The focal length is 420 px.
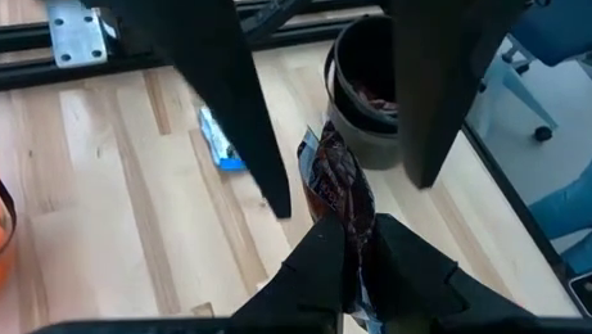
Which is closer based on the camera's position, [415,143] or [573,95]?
[415,143]

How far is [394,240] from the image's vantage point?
8.6cm

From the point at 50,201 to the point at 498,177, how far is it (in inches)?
19.42

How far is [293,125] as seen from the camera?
49.0 cm

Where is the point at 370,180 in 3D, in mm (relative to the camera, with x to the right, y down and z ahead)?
(85, 15, 471)

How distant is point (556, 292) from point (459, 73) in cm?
45.6

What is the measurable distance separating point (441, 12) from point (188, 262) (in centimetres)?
35.1

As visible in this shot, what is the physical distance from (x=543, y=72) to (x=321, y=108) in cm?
183.5

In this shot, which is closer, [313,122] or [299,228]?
[299,228]

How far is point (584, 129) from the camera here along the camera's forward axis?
1754 millimetres

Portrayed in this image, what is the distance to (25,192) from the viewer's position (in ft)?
1.31

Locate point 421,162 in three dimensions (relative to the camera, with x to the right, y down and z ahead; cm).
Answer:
(3.5, -0.1, 11.3)

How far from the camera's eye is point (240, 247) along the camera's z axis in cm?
40.9

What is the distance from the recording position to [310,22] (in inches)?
21.68

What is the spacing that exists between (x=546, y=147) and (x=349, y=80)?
5.017 ft

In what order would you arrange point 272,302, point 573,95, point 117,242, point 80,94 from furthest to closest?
point 573,95
point 80,94
point 117,242
point 272,302

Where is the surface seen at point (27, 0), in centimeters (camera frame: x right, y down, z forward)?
(-32.0, -19.9, 50.8)

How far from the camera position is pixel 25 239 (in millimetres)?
379

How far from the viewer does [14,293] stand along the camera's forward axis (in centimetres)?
35.7

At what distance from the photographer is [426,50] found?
0.10 meters

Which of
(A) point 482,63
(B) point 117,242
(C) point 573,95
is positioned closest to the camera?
(A) point 482,63

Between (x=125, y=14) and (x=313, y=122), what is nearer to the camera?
(x=125, y=14)

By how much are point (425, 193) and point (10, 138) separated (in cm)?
43.8
